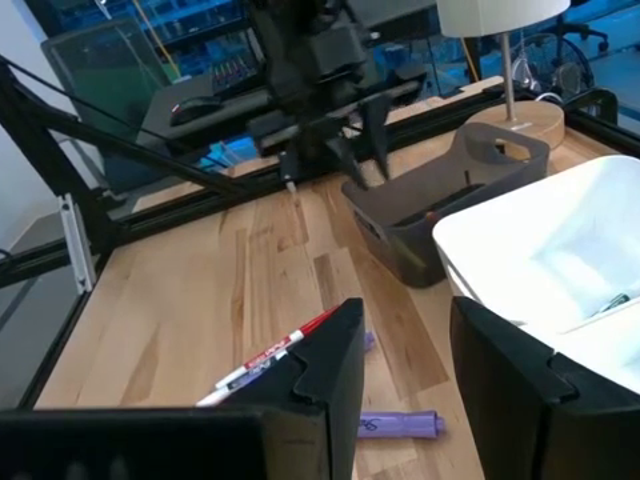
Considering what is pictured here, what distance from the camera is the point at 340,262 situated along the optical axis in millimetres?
507

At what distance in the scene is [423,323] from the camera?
1.272 feet

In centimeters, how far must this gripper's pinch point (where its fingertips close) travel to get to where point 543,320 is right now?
28.8

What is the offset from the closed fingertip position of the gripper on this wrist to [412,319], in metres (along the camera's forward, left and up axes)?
(0.290, -0.063, -0.055)

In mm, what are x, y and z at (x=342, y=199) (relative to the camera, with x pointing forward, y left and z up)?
(625, -33, 58)

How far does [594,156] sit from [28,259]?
87.2cm

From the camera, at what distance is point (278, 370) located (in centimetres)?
7.0

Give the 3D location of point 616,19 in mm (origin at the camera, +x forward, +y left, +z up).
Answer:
(3292, -2444, 1828)

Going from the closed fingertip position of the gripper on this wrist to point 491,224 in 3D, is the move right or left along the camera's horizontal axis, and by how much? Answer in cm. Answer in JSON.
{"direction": "right", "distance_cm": 13.0}

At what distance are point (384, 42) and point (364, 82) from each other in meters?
0.650

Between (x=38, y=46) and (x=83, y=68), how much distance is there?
28.22 inches

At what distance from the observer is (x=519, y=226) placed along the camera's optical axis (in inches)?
14.99

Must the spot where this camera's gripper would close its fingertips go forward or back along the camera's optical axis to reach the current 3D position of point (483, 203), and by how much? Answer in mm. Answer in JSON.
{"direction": "forward", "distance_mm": 258}

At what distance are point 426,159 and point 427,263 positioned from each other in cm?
29.0

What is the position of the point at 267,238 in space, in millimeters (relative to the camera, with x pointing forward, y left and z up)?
(607, 70, 3)

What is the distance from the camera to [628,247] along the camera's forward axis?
1.190 feet

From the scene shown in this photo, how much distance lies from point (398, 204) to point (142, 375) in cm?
33.4

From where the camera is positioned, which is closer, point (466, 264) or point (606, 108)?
point (466, 264)

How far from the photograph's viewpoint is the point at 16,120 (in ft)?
2.041

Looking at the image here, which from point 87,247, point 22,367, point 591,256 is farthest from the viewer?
point 87,247

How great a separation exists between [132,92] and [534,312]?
270.7 centimetres

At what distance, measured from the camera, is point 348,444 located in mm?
81

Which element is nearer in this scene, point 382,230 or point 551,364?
point 551,364

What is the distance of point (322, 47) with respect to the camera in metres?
0.358

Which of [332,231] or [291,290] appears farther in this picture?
[332,231]

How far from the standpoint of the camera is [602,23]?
3289mm

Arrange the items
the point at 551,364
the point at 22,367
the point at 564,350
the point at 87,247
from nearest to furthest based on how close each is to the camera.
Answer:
the point at 551,364 < the point at 564,350 < the point at 22,367 < the point at 87,247
